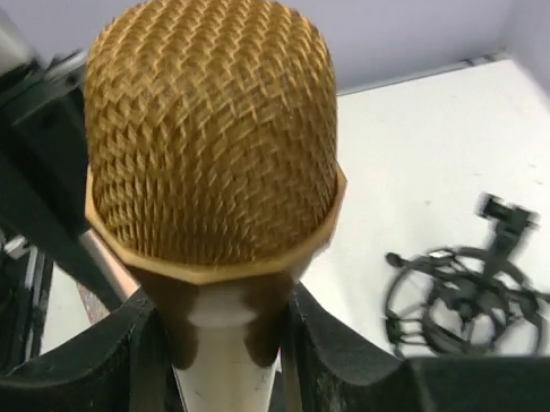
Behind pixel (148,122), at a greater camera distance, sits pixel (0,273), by 0.48 m.
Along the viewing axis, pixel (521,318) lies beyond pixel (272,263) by 0.20 m.
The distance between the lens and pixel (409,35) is 0.70 m.
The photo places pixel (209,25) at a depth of 0.08 m.
